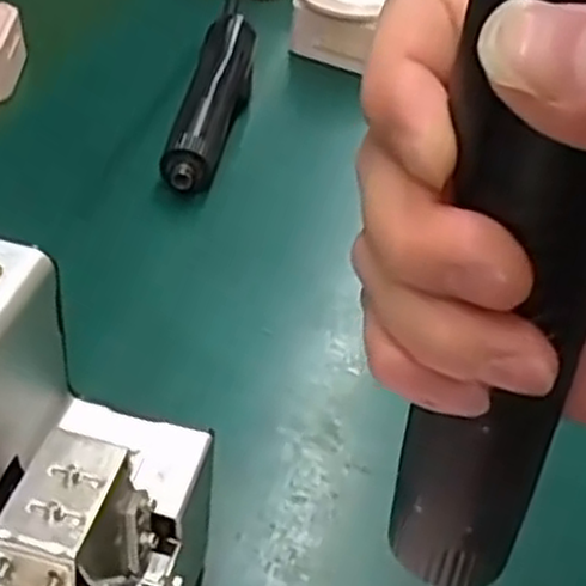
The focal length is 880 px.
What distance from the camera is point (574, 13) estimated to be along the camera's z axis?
0.471 feet

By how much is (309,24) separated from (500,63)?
1.962 feet

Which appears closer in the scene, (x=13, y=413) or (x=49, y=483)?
(x=49, y=483)

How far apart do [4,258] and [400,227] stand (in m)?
0.142

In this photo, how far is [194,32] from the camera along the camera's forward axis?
118.7cm

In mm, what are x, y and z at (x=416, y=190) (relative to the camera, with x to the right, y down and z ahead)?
(25, -20, 179)

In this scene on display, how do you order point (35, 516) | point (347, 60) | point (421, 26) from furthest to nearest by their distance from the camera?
point (347, 60) → point (35, 516) → point (421, 26)

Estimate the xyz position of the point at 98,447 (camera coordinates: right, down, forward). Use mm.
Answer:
(-61, 48, 273)

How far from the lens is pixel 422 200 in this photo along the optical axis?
17.8 centimetres

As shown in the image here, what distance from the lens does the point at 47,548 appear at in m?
0.244

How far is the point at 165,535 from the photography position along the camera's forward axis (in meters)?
0.285

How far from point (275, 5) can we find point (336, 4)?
0.505 ft

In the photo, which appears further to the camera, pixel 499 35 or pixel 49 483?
pixel 49 483

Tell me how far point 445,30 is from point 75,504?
0.544 ft

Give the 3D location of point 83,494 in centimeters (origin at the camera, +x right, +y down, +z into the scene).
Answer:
(-6.2, 6.0, 25.9)

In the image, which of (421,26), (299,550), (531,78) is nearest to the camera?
(531,78)

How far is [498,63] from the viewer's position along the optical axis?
14.1 cm

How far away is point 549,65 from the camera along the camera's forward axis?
14.1cm

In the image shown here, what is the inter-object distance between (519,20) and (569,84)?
0.013 m

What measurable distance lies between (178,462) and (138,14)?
981 mm

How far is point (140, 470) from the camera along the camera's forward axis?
295mm

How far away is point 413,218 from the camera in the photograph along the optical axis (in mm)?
178

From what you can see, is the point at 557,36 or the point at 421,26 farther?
the point at 421,26
